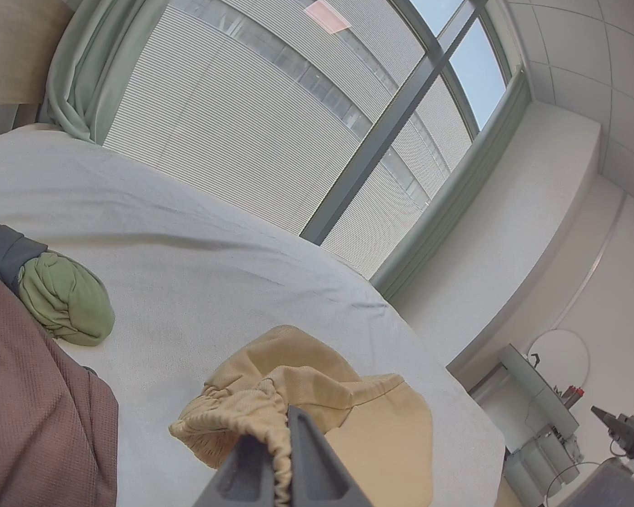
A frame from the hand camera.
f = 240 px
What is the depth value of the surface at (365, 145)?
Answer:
57.9 inches
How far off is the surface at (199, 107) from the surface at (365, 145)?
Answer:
39.1 inches
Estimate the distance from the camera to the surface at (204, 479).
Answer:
5.5 inches
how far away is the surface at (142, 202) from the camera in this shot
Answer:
20.1 inches
